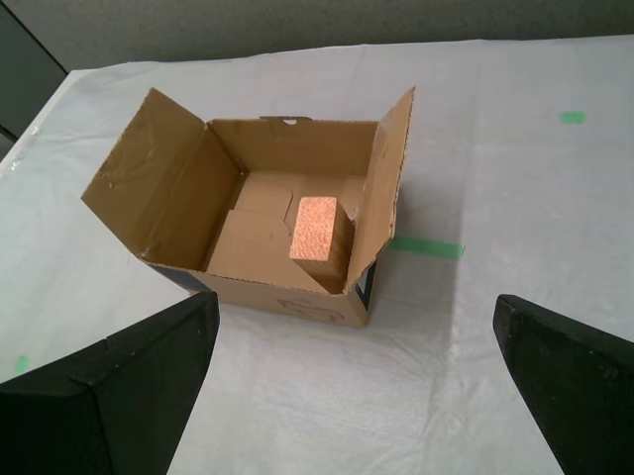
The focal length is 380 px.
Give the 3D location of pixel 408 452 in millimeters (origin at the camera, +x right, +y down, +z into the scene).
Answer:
(76, 196, 351)

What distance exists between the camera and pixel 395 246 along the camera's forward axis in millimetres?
452

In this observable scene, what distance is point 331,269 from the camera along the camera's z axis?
34.4 cm

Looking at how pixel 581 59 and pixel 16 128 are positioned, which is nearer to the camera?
pixel 581 59

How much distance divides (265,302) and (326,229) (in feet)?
0.406

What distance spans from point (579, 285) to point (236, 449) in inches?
15.05

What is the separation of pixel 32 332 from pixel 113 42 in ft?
2.367

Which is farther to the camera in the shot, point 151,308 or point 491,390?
point 151,308

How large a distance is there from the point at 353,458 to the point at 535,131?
1.420 ft

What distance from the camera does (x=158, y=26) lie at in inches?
33.04

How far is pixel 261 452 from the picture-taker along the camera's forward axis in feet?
1.249

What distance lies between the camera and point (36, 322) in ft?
1.729

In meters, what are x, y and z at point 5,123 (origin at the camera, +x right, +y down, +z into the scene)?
(-1.419, -0.515, 1.694)

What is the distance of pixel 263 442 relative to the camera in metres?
0.384

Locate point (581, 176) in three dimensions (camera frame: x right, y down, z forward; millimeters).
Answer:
(292, -71, 437)

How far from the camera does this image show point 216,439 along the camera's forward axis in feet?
1.301

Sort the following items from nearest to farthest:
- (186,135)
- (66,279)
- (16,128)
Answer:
(186,135) → (66,279) → (16,128)

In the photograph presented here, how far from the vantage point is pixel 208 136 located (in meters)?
0.488

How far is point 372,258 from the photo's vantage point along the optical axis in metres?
0.290

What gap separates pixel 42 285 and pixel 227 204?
30.2cm

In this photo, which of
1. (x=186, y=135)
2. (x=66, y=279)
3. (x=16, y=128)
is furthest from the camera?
(x=16, y=128)

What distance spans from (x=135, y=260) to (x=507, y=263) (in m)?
0.478

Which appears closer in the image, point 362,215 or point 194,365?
point 194,365
